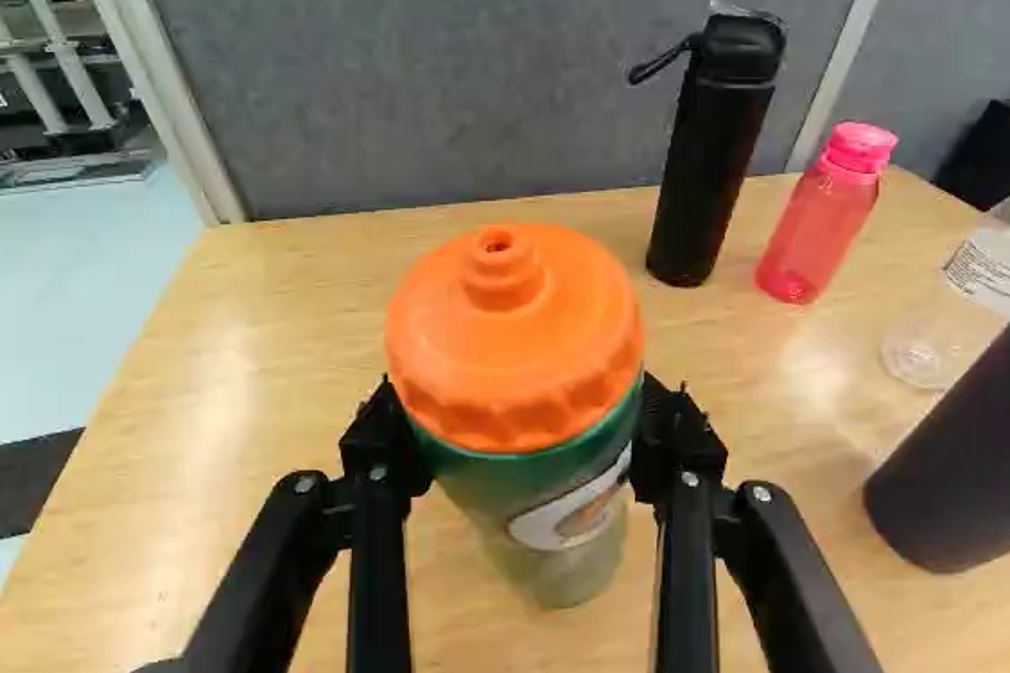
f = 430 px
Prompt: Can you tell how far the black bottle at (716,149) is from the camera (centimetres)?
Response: 37.2 cm

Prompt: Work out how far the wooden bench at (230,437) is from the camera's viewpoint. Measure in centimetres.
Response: 31.9 cm

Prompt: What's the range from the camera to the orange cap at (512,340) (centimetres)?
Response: 9.2 cm

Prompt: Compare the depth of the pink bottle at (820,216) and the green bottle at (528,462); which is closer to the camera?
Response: the green bottle

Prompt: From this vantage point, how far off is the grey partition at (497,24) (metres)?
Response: 0.493 m

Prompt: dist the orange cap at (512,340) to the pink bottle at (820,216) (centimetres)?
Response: 41.4 cm

